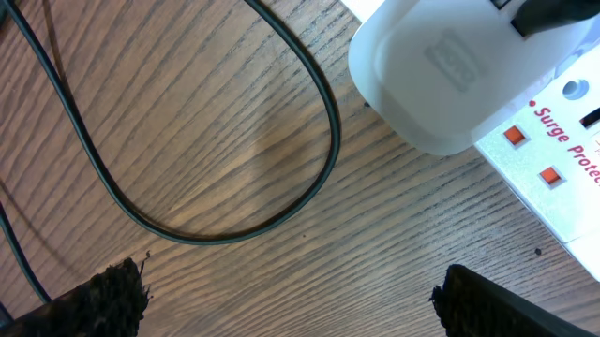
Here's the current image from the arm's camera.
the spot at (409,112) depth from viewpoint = 8.8 cm
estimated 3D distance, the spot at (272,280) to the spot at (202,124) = 10.8 cm
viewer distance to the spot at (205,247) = 20.0 cm
